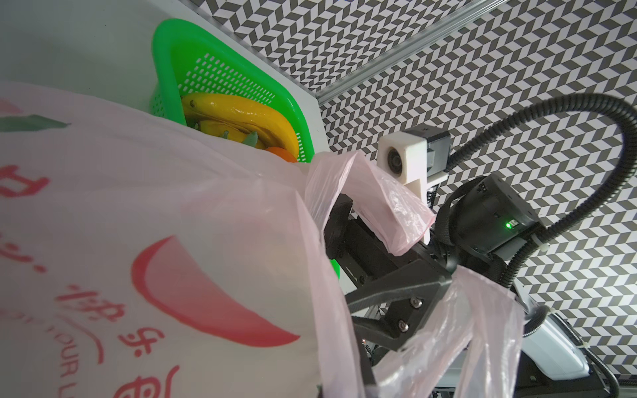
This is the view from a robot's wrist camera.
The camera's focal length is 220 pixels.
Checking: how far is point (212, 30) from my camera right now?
0.430 meters
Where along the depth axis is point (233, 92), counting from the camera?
0.364 meters
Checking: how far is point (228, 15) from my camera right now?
0.458 meters
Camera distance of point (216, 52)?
0.299 meters
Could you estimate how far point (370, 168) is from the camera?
0.143 meters
